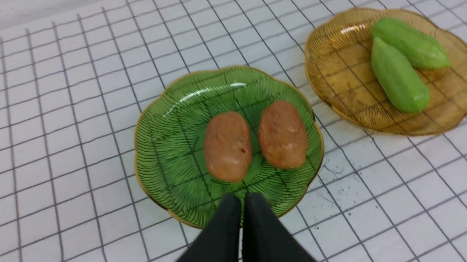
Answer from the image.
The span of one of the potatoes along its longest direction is 4 inches.
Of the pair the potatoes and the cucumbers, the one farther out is the cucumbers.
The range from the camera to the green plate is 18 inches.
